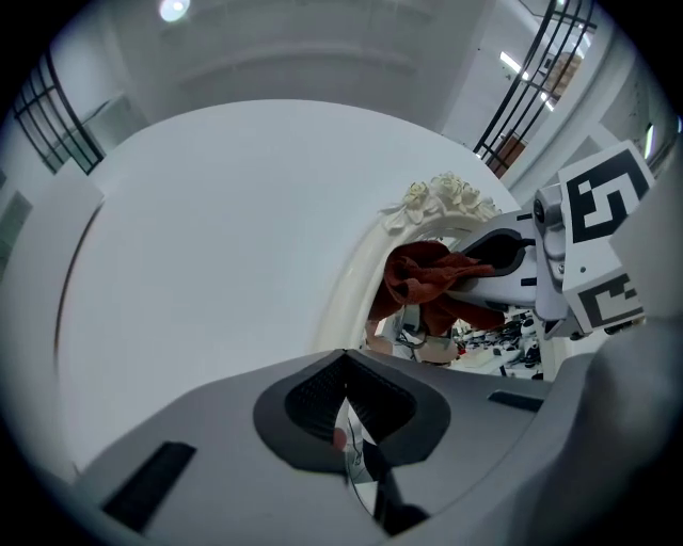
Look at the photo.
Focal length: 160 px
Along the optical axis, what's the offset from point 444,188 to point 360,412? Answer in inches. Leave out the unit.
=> -4.6
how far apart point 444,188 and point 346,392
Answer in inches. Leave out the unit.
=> 11.2
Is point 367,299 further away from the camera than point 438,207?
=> No
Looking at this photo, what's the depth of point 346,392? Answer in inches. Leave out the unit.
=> 4.0
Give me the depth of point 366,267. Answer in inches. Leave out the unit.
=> 6.4
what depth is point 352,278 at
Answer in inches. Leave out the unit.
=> 6.1
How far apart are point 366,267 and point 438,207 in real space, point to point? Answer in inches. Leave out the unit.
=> 6.0
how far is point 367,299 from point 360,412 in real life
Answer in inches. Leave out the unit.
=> 3.7
